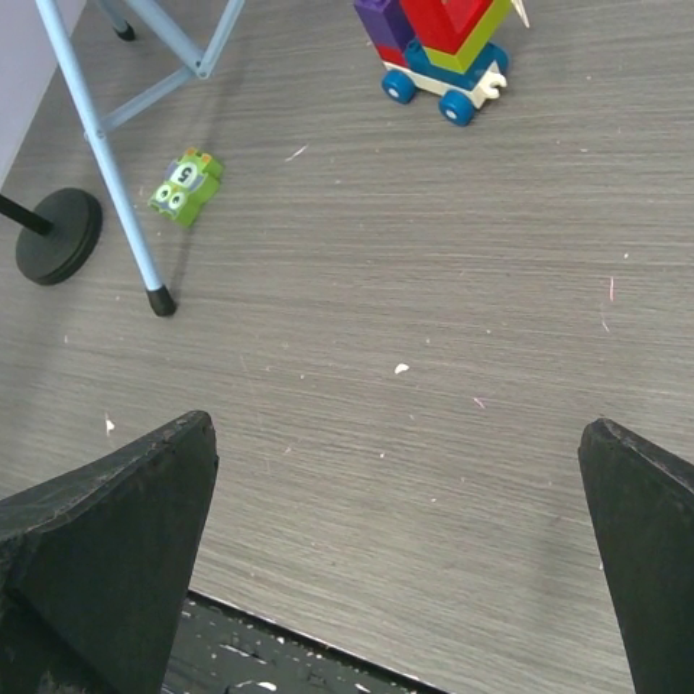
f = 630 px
The lateral offset of the toy brick car from the gripper fingertips is 26 mm right.
